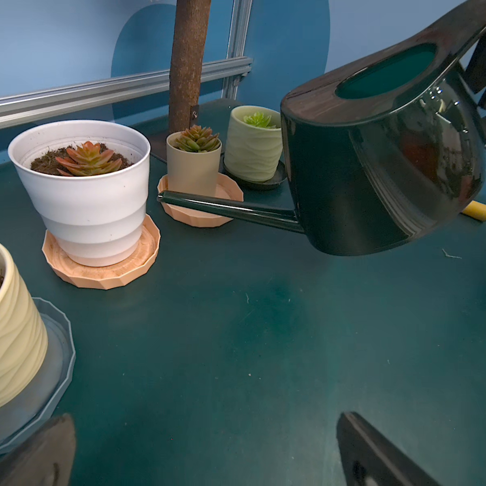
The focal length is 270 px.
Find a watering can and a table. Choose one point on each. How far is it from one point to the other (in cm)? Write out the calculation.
Watering can: pixel (382, 168), depth ≈ 19.3 cm
Table: pixel (244, 336), depth ≈ 28.9 cm
Gap in the image plane ≈ 16.2 cm
Depth gap = 28.9 − 19.3 = 9.6 cm
Total distance = √(gap in the image plane² + depth gap²) = √(16.2² + 9.6²) = 18.8 cm
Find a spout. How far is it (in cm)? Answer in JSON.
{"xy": [226, 206], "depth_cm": 29.4}
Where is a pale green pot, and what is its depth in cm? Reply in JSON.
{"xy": [252, 148], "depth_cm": 45.5}
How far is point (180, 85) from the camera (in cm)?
44.8
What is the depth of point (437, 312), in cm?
34.6
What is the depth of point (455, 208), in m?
0.205
